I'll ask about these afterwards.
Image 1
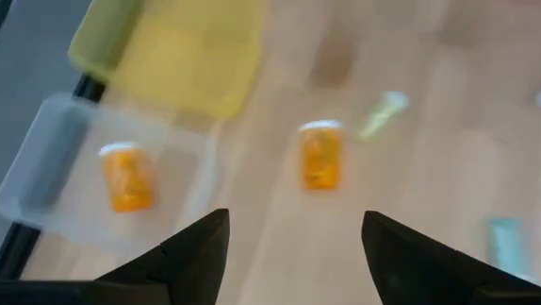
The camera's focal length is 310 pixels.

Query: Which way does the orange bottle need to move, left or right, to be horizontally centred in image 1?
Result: right
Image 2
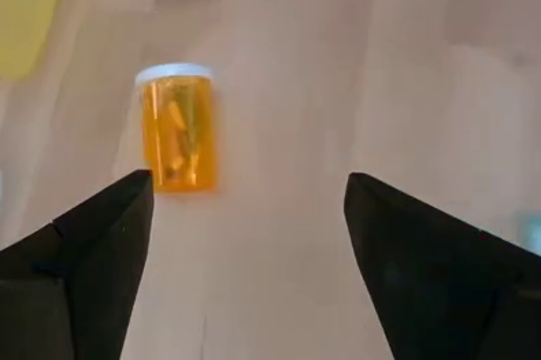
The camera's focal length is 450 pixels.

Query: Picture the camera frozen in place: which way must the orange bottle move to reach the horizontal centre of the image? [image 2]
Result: right
